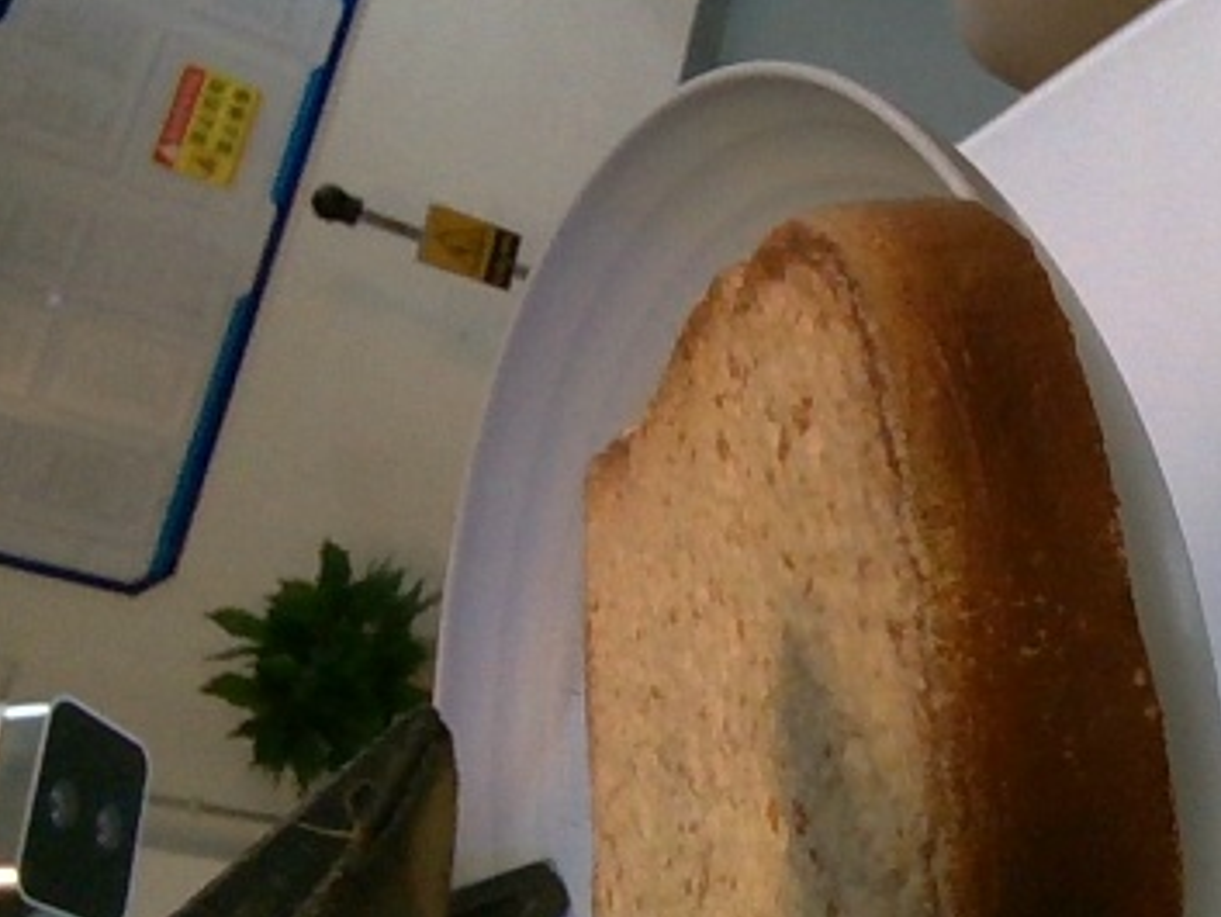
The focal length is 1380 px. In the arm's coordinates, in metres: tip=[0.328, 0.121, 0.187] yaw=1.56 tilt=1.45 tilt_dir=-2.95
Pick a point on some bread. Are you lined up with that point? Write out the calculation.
Bread: pixel (887, 887)
Spot straight below the gripper: (950, 774)
Gap right in the picture: about -0.013 m
Gap up in the picture: about -0.001 m
Picture right, in the arm's axes = (cos(yaw), sin(yaw)) = (cos(1.56), sin(1.56)) = (0.011, 1.000)
Picture up, in the arm's axes = (-sin(yaw), cos(yaw)) = (-1.000, 0.011)
Move = gap right * picture right + gap up * picture up = -0.013 * (0.011, 1.000) + (-0.001) * (-1.000, 0.011) = (0.001, -0.013) m
New position = tip + move = (0.328, 0.121) + (0.001, -0.013) = (0.329, 0.108) m
Distance to move = sqrt(0.001^2 + (-0.013)^2) = 0.013 m
Lined up (within 0.02 m)? 0.013 < 0.02, so yes
